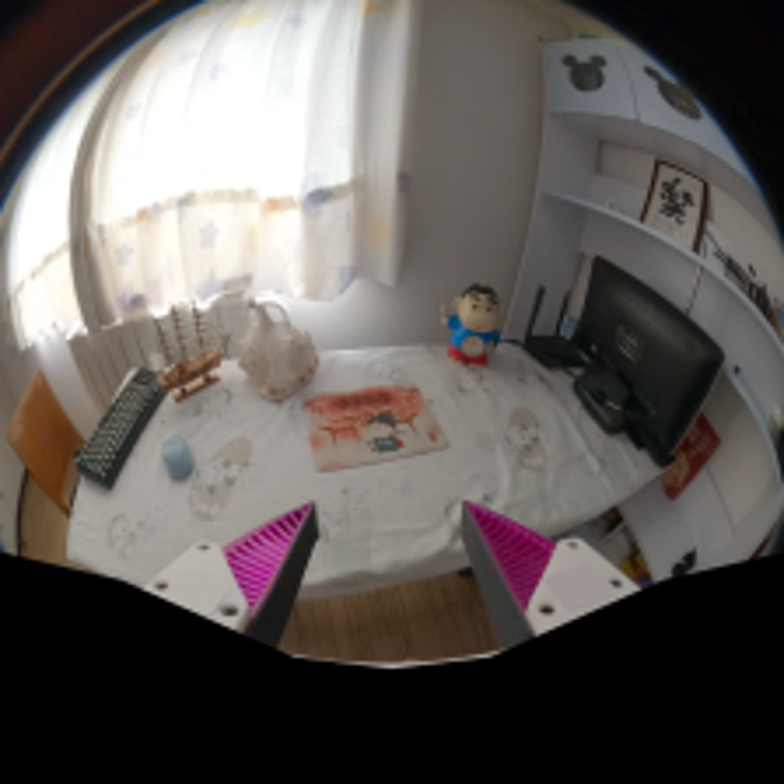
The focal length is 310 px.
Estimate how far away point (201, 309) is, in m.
0.754
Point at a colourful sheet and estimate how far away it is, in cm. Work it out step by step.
Location: (372, 425)
Edges: (308, 434), (433, 418)
Size in pixels = √((433 − 308)² + (434 − 418)²) = 126 px
Physical size ≈ 26.2 cm
Distance from the camera = focal length × physical size / size in pixels = 310 × 26.2 / 126 = 64.5 cm
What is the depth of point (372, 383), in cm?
72.0
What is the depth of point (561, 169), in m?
0.715
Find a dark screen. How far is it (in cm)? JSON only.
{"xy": [649, 344], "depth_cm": 52.9}
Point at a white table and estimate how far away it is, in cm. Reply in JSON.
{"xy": [386, 502], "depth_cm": 48.6}
